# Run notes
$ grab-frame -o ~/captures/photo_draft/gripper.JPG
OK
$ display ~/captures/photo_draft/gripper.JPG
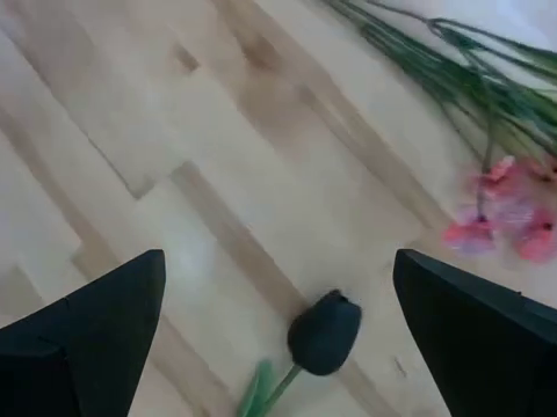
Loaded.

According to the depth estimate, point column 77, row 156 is 237 mm from the camera.
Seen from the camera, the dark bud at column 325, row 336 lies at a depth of 205 mm.
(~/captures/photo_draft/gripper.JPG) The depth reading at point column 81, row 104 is 240 mm.
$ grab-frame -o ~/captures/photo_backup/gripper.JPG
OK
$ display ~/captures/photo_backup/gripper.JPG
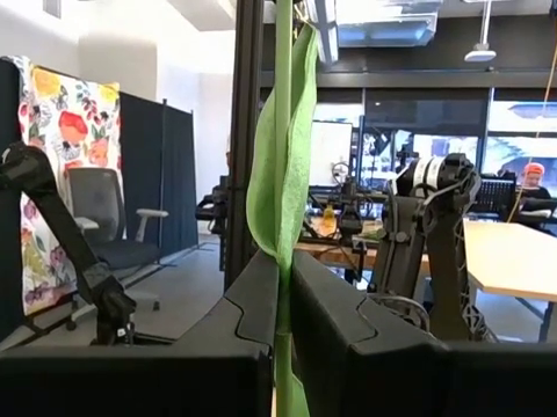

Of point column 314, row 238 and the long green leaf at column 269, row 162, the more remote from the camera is point column 314, row 238.
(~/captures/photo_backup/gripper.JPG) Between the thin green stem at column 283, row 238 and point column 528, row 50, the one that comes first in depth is the thin green stem at column 283, row 238.
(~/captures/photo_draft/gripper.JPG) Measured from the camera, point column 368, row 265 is 234 mm away.
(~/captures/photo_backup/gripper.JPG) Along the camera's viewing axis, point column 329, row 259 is 1637 mm out.
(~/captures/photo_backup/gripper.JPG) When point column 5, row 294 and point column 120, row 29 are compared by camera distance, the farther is point column 120, row 29.
